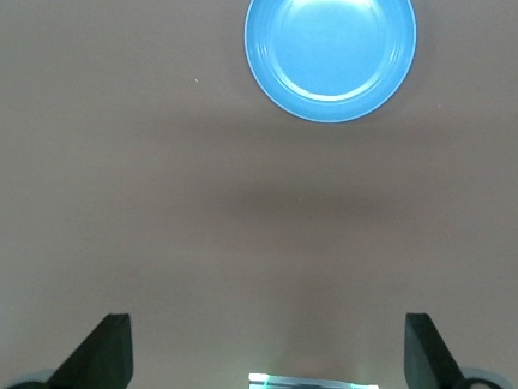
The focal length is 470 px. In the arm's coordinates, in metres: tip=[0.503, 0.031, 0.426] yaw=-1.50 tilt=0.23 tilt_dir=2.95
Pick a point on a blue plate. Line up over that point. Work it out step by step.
Blue plate: at (330, 36)
Going straight down, the gripper lands at: (310, 92)
Gap right in the image ≈ 0.025 m
Gap up in the image ≈ 0.066 m
Image right, in the arm's axes = (cos(yaw), sin(yaw)) = (cos(-1.50), sin(-1.50)) = (0.071, -0.997)
Image up, in the arm's axes = (-sin(yaw), cos(yaw)) = (0.997, 0.071)
Move = gap right * image right + gap up * image up = 0.025 * (0.071, -0.997) + 0.066 * (0.997, 0.071) = (0.068, -0.020) m
Goal = tip + move = (0.503, 0.031) + (0.068, -0.020) = (0.571, 0.011) m
Distance to move = sqrt(0.068^2 + (-0.020)^2) = 0.071 m
Already lined up (within 0.02 m)? 0.071 >= 0.02, so no
